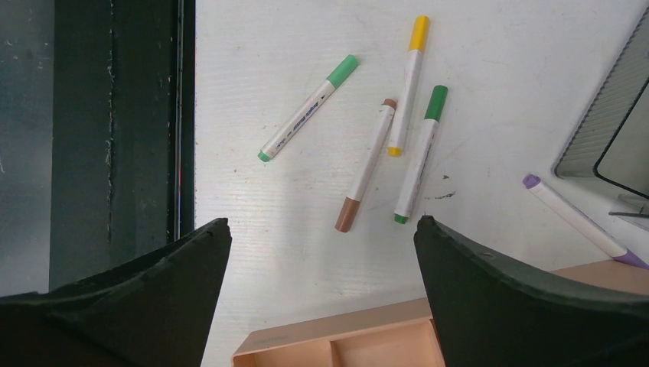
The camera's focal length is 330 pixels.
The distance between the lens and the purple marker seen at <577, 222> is 0.274 m.
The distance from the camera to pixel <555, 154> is 0.278 m.
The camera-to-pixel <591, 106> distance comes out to 0.275 m.
